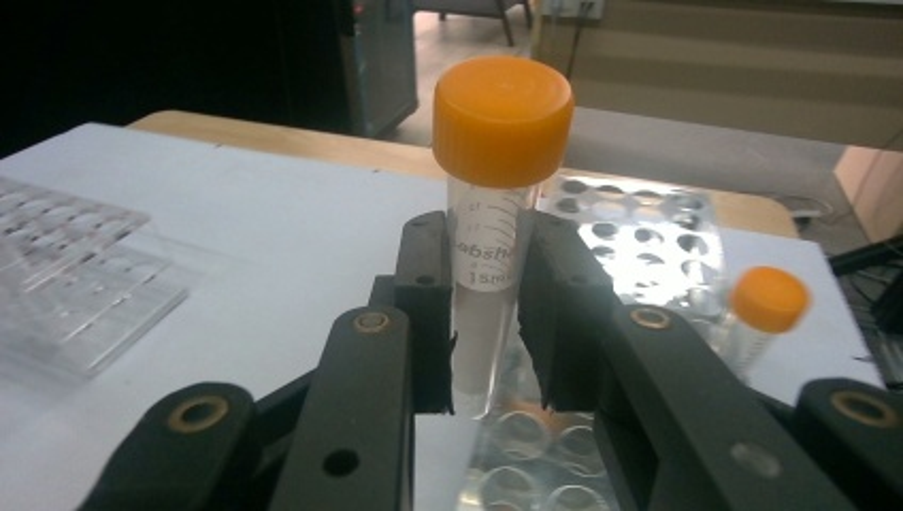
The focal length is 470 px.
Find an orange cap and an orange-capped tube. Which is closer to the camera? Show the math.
Orange cap: pixel (769, 297), depth ≈ 14.9 cm
Orange-capped tube: pixel (503, 111), depth ≈ 5.9 cm
Depths: 5.9 < 14.9
Closer: orange-capped tube
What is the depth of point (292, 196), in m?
0.44
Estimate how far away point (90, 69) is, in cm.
99.5
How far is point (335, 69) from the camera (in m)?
1.49
